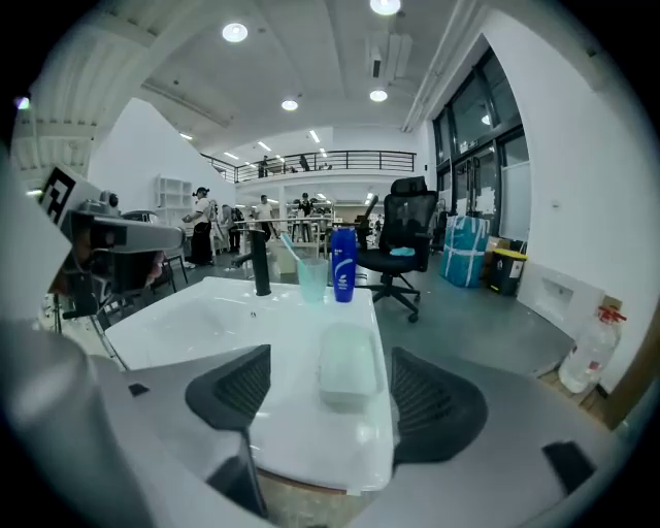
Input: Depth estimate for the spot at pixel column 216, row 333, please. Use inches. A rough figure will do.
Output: Approx. 10 in
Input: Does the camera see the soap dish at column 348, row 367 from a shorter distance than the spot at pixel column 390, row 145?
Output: Yes
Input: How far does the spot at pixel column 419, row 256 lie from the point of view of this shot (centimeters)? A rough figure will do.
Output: Approx. 106 cm
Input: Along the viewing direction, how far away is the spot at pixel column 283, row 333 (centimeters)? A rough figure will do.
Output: Approx. 27 cm
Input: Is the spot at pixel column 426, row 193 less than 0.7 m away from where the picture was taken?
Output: No
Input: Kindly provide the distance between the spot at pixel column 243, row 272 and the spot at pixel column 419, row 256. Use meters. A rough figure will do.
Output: Approx. 2.26 m
